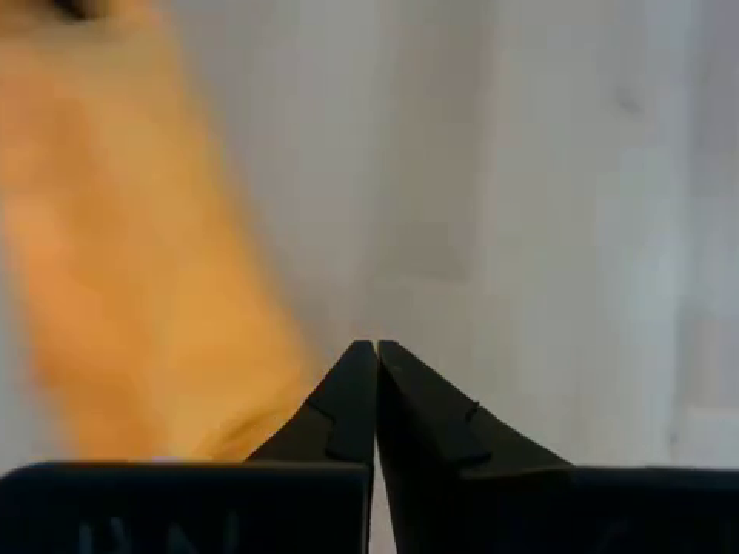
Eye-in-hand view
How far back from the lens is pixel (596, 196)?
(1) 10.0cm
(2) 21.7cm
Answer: (2) 21.7cm
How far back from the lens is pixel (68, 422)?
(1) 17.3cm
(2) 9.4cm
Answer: (1) 17.3cm
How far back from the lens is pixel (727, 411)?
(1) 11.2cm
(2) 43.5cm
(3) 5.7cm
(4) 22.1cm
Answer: (4) 22.1cm
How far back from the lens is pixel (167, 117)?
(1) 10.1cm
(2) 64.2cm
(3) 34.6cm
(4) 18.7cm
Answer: (4) 18.7cm
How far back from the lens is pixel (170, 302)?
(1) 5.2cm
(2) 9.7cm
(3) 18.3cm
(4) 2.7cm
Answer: (3) 18.3cm
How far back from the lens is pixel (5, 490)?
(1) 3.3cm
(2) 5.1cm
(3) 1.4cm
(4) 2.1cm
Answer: (1) 3.3cm
